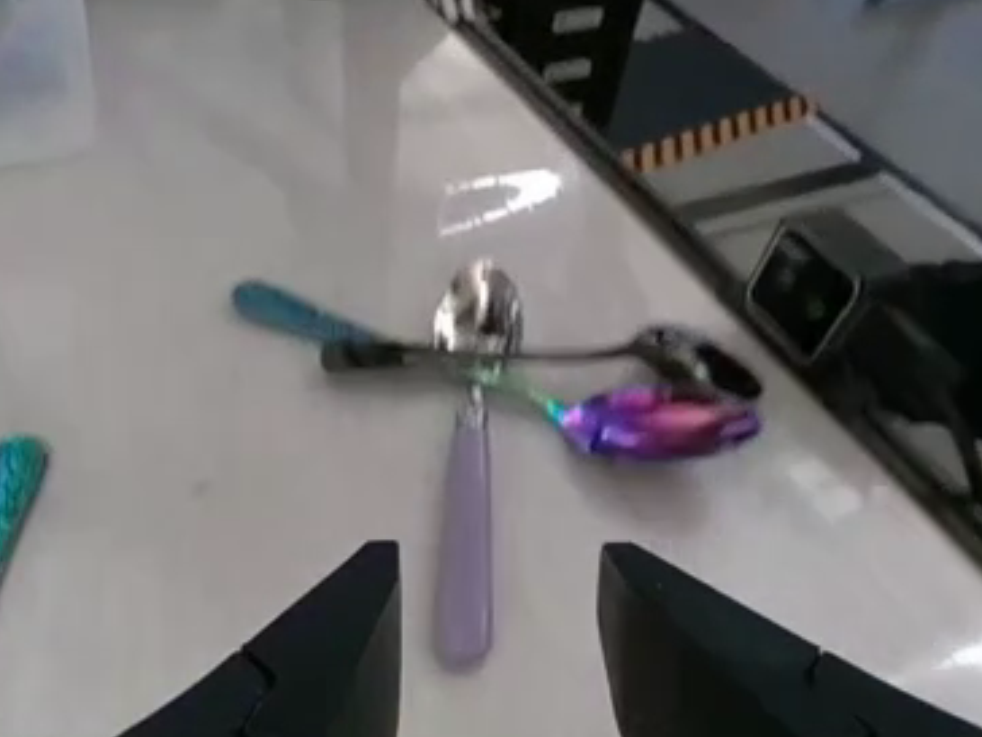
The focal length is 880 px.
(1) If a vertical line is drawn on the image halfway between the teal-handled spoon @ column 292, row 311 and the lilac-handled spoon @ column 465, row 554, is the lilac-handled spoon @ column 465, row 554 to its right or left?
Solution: right
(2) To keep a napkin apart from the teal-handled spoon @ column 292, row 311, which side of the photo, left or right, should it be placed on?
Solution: right
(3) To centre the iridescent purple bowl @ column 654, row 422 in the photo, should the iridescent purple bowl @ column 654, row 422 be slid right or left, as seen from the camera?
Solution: left
